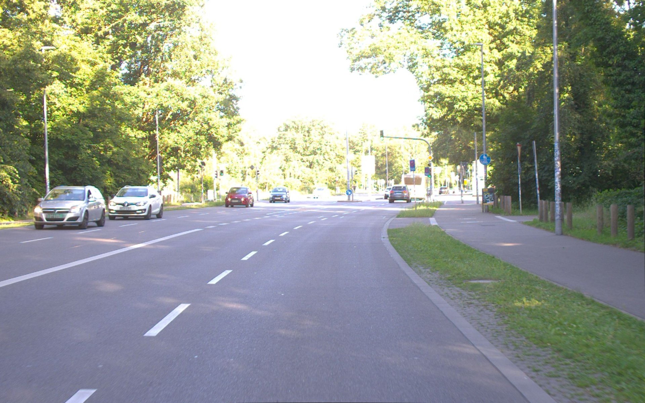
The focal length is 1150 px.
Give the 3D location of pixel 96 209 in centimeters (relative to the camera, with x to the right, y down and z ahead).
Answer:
(-758, 41, 3908)

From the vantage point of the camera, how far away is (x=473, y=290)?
1638 centimetres

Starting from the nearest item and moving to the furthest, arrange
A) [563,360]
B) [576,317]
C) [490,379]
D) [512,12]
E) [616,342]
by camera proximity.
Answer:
[490,379] → [563,360] → [616,342] → [576,317] → [512,12]

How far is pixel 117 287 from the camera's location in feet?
54.5

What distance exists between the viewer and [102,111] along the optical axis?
247 ft

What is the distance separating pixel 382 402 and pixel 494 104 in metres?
65.1

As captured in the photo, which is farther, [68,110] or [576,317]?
[68,110]

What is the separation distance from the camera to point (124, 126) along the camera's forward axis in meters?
73.9

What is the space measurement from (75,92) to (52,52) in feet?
27.0

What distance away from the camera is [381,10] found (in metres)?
73.8

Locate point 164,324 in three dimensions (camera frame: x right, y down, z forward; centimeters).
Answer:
(-167, 135, 1234)

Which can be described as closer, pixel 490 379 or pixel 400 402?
pixel 400 402

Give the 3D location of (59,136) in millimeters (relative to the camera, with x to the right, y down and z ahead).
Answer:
(-15301, -3548, 67668)

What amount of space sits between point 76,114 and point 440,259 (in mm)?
53500

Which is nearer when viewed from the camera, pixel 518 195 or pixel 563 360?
pixel 563 360

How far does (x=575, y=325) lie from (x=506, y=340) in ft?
3.36

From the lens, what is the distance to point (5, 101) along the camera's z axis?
187ft

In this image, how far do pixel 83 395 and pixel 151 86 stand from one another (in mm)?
72009

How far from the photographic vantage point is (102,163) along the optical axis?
73978mm

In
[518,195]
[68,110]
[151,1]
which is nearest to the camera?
[518,195]

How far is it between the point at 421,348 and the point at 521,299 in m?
4.46

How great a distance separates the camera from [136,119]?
77924 millimetres

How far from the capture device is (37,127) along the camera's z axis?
57028 mm
